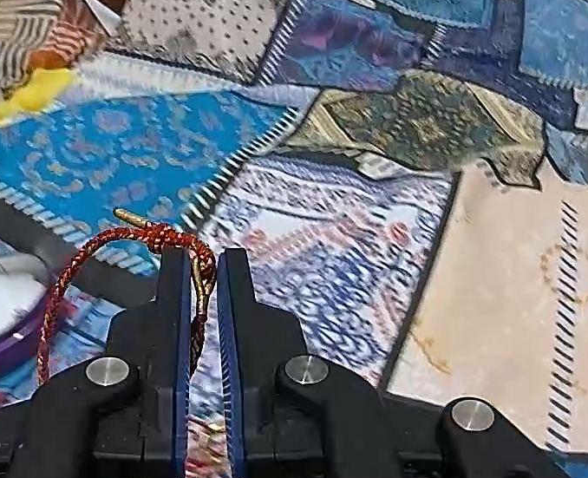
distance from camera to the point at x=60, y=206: 0.381 meters
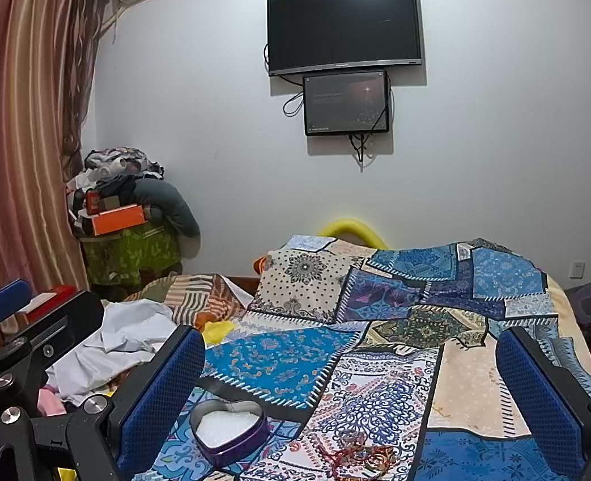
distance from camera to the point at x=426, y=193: 1.571 meters
